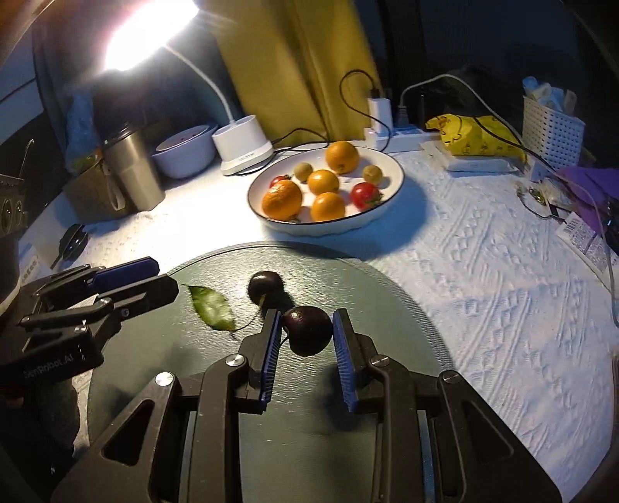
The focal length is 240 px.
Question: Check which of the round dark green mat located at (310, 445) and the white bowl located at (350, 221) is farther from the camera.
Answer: white bowl

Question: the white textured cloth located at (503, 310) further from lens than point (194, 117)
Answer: No.

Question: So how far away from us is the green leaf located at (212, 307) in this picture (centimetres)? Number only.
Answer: 18.7

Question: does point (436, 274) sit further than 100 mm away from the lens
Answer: Yes.

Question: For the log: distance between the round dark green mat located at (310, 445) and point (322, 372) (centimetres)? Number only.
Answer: 4.8

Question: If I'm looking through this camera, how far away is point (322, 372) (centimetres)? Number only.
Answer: 13.4

